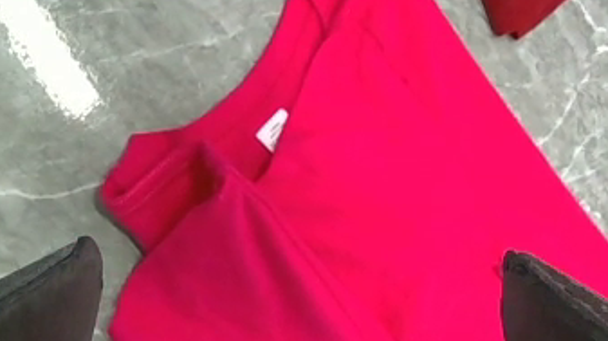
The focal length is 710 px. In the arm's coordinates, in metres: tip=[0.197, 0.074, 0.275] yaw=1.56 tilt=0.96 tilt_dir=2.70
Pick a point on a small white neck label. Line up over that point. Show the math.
Small white neck label: at (271, 129)
Spot straight below the gripper: (63, 193)
Gap right in the picture ≈ 0.120 m
Gap up in the picture ≈ 0.038 m
Picture right, in the arm's axes = (cos(yaw), sin(yaw)) = (cos(1.56), sin(1.56)) = (0.011, 1.000)
Picture up, in the arm's axes = (-sin(yaw), cos(yaw)) = (-1.000, 0.011)
Move = gap right * picture right + gap up * picture up = 0.120 * (0.011, 1.000) + 0.038 * (-1.000, 0.011) = (-0.037, 0.120) m
Goal = tip + move = (0.197, 0.074) + (-0.037, 0.120) = (0.160, 0.194) m
Distance to move = sqrt((-0.037)^2 + 0.120^2) = 0.126 m
Already lined up (within 0.02 m)? 0.126 >= 0.02, so no
